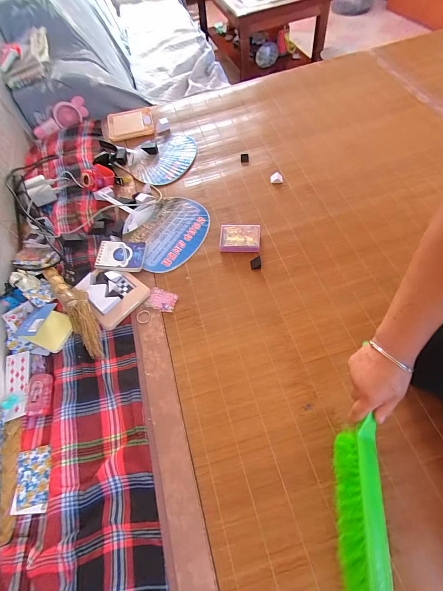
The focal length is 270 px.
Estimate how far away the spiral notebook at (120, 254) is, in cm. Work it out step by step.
Endpoints: (97, 254), (144, 258)
Actual size ≈ 11.3 cm
Apparent size = √((144 - 97)² + (258 - 254)²) = 47 px
Depth = focal length · actual size / apparent size = 270 · 11.3 / 47 = 64.9 cm
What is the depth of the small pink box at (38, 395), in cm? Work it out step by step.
Endpoints: (41, 373), (38, 417)
Actual size ≈ 8.4 cm
Apparent size = √((41 - 38)² + (417 - 373)²) = 44 px
Depth = focal length · actual size / apparent size = 270 · 8.4 / 44 = 51.5 cm
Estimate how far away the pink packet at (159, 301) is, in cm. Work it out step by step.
Endpoints: (149, 296), (175, 305)
Actual size ≈ 6.3 cm
Apparent size = √((175 - 149)² + (305 - 296)²) = 28 px
Depth = focal length · actual size / apparent size = 270 · 6.3 / 28 = 60.8 cm
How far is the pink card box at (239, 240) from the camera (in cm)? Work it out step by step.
Endpoints: (219, 238), (260, 238)
Actual size ≈ 9.9 cm
Apparent size = 260 - 219 = 41 px
Depth = focal length · actual size / apparent size = 270 · 9.9 / 41 = 65.2 cm
